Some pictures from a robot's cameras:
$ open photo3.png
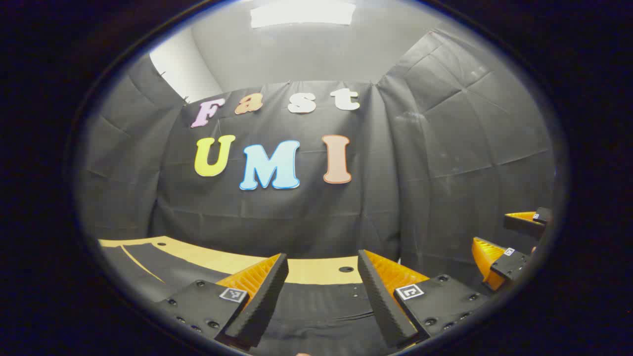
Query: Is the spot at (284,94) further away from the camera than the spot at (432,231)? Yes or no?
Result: Yes.
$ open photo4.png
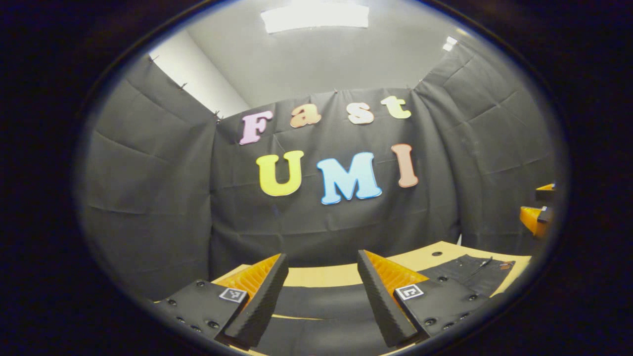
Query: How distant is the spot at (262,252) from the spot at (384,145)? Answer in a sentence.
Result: That's roughly 132.9 cm.
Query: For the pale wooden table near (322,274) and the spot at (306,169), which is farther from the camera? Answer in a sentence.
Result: The spot at (306,169) is farther.
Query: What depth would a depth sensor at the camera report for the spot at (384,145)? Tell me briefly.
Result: 107.4 cm, roughly.
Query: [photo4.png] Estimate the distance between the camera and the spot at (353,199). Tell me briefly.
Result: Roughly 104.6 cm from the viewpoint.
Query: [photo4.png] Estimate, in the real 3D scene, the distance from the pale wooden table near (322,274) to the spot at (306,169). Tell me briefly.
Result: roughly 81.1 cm
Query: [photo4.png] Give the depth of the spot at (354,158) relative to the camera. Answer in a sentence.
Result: It's 109.4 cm away.
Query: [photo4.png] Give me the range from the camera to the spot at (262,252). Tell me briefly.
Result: Approximately 108.2 cm.
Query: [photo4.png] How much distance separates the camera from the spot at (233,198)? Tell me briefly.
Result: 126.4 cm or so.
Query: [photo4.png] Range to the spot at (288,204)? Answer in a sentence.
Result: The depth is 113.0 cm.
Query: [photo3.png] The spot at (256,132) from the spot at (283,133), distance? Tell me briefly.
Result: About 17.3 cm, straight-line.
